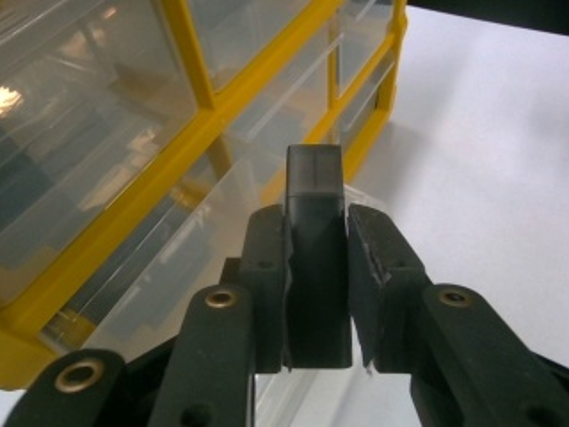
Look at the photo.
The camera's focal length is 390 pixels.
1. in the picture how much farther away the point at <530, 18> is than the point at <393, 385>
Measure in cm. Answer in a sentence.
The point at <530, 18> is more remote from the camera than the point at <393, 385> by 26.9 cm.
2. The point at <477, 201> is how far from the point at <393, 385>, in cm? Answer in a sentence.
The direct distance between the point at <393, 385> and the point at <477, 201> works out to 20.4 cm.
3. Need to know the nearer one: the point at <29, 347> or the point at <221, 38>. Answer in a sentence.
Weighing the point at <29, 347> against the point at <221, 38> for camera distance, the nearer is the point at <29, 347>.
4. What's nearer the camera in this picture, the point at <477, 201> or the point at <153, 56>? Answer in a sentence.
The nearer to the camera, of the point at <477, 201> and the point at <153, 56>, is the point at <153, 56>.
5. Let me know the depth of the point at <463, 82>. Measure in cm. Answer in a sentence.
The point at <463, 82> has a depth from the camera of 49.3 cm.
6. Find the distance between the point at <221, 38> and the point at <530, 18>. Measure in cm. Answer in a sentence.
Between the point at <221, 38> and the point at <530, 18>, the distance is 60.2 cm.
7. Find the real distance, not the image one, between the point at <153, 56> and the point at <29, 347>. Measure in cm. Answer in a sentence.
The point at <153, 56> and the point at <29, 347> are 11.4 cm apart.
